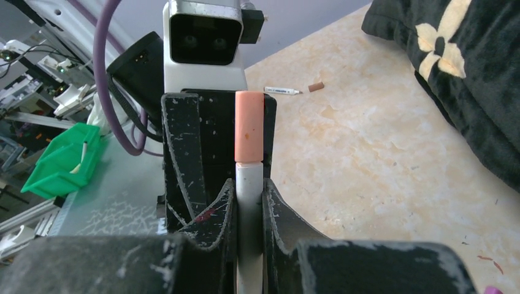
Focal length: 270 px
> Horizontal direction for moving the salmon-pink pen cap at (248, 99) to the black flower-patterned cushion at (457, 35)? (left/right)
right
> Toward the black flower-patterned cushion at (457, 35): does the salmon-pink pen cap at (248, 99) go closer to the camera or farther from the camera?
farther
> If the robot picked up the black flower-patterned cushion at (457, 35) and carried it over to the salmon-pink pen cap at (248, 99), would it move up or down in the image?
down
